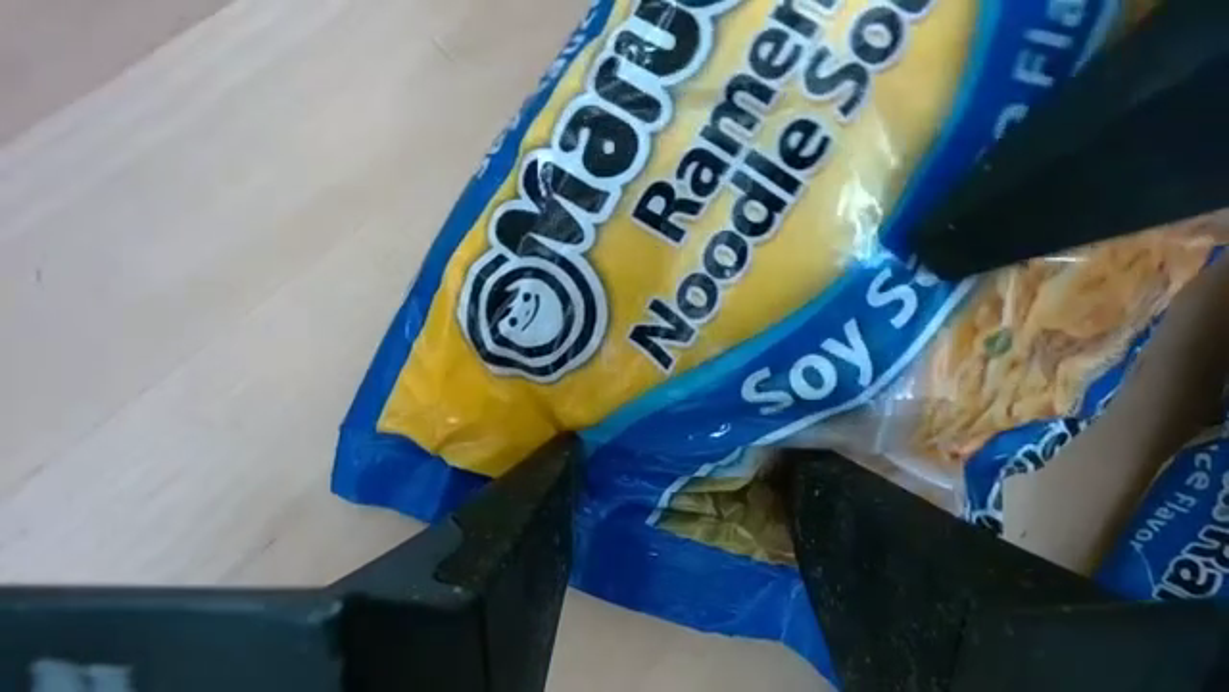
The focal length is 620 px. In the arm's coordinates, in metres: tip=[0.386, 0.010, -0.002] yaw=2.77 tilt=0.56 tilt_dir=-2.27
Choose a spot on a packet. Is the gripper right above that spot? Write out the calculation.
Packet: pixel (673, 300)
Spot straight below the gripper: (677, 461)
Gap right in the image ≈ -0.007 m
Gap up in the image ≈ 0.022 m
Image right, in the arm's axes = (cos(yaw), sin(yaw)) = (cos(2.77), sin(2.77)) = (-0.932, 0.363)
Image up, in the arm's axes = (-sin(yaw), cos(yaw)) = (-0.363, -0.932)
Move = gap right × image right + gap up × image up = -0.007 × (-0.932, 0.363) + 0.022 × (-0.363, -0.932) = (-0.001, -0.023) m
Target = tip + move = (0.386, 0.010) + (-0.001, -0.023) = (0.385, -0.013) m
Distance to move = √((-0.001)² + (-0.023)²) = 0.023 m
Lined up (within 0.02 m)? 0.023 ≥ 0.02, so no
